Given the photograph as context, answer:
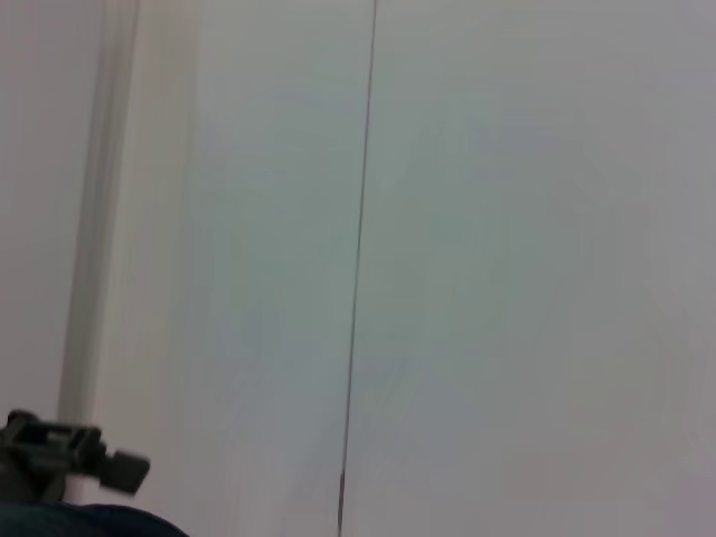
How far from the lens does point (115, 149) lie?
1.263 m

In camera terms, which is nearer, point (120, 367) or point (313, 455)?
point (313, 455)

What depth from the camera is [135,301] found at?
41.91 inches

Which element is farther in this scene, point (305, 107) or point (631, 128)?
point (305, 107)

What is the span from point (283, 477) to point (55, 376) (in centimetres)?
77.3

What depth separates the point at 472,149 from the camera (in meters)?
0.522

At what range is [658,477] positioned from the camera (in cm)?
39.2

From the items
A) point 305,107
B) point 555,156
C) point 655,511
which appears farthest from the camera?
point 305,107

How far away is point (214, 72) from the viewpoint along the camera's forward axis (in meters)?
0.880

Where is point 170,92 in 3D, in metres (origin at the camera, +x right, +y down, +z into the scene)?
(-0.294, -0.270, 1.028)

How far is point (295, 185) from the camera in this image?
2.326ft

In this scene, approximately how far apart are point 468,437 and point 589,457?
9.9 centimetres

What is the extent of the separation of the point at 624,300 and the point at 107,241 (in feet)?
3.317

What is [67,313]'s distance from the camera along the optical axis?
128.1cm

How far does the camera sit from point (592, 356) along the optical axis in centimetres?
42.9

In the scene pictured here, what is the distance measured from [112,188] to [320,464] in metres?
0.790

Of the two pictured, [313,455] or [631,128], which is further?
[313,455]

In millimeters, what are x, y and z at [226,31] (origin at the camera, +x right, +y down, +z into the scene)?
(-176, -303, 864)

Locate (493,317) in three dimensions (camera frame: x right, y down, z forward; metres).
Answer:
(0.093, 0.033, 0.492)

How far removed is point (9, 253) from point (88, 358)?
24.0cm

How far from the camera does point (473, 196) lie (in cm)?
51.7

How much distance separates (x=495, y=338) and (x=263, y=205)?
359mm

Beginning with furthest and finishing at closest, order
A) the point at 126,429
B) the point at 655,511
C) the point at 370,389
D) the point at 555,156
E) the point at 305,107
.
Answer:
the point at 126,429 → the point at 305,107 → the point at 370,389 → the point at 555,156 → the point at 655,511
